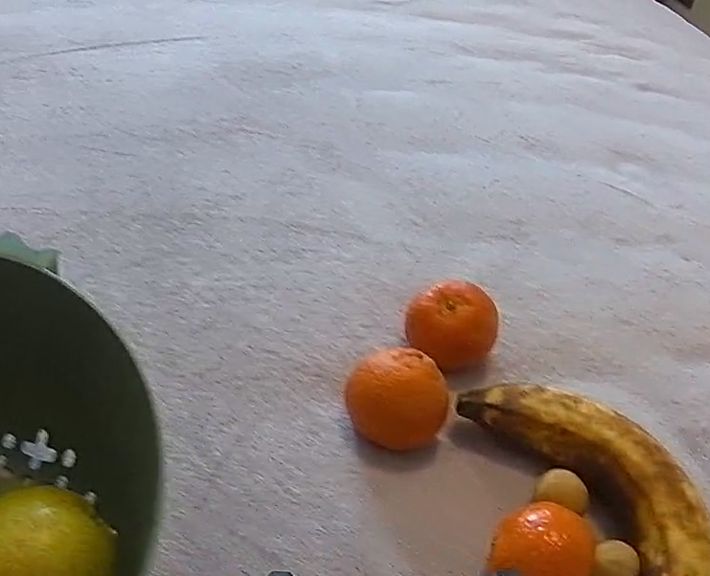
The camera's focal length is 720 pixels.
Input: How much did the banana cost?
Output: Can't tell from the photo.
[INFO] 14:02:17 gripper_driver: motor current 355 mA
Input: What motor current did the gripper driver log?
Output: 355 mA
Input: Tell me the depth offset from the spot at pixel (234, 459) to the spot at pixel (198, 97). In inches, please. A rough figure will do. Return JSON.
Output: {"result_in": 10}
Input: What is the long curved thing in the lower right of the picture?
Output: A banana.
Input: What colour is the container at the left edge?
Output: The container is dark green.
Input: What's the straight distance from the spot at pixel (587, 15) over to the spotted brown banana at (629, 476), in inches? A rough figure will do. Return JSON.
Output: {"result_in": 35}
